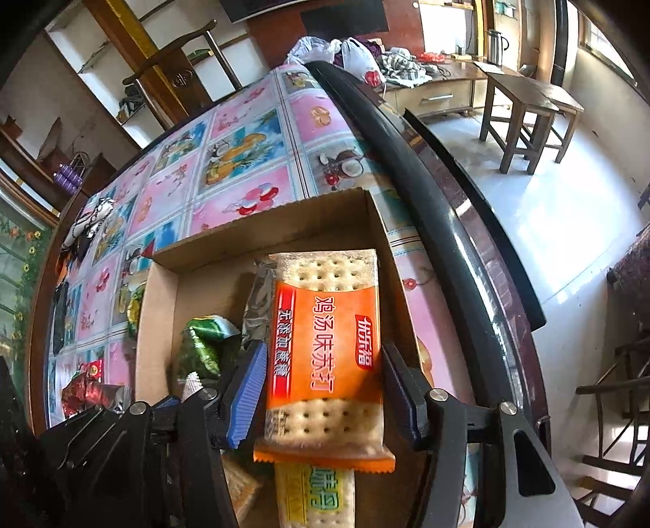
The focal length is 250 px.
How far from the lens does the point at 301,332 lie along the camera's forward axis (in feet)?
0.373

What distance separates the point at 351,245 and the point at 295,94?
28.6 cm

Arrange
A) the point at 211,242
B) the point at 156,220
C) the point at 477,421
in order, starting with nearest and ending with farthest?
the point at 477,421 < the point at 211,242 < the point at 156,220

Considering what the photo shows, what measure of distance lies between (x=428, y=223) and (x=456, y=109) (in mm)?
1625

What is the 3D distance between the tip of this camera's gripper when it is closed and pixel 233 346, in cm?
6.9

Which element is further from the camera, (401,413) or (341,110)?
(341,110)

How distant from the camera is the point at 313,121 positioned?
0.855 ft

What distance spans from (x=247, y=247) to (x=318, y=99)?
0.245 metres

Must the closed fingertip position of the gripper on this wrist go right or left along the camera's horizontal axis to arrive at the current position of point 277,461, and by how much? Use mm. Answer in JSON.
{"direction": "left", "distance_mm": 23}

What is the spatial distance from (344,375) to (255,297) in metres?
0.083

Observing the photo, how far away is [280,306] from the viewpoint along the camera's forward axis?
121 millimetres

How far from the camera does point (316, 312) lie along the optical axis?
4.63 inches

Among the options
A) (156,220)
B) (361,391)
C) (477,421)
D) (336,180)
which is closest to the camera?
(477,421)

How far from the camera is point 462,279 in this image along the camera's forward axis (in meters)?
0.147

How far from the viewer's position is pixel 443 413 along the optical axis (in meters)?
0.064

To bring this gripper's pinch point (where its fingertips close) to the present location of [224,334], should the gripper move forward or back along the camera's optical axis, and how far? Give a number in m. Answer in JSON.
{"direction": "forward", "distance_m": 0.031}

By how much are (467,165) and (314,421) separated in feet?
4.650

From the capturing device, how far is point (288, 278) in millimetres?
127

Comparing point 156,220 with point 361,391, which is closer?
point 361,391

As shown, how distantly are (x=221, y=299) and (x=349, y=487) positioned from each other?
0.556ft

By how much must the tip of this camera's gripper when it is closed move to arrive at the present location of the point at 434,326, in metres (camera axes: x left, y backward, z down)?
(-0.072, -0.018, -0.007)

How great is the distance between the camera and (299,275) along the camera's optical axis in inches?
5.03

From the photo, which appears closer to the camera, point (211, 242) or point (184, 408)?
point (184, 408)

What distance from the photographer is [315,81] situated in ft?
1.059

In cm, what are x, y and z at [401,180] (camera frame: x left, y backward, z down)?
(-6.9, -19.3, -8.5)

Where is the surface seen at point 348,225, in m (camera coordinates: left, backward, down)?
(-0.021, -0.184, -0.041)

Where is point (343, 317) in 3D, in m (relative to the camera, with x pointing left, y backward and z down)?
(-0.011, -0.116, 0.018)
